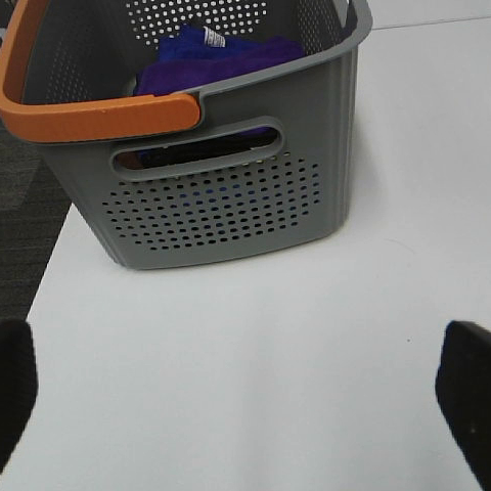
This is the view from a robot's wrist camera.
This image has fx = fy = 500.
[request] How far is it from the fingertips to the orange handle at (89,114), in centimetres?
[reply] The gap is 24.2cm.
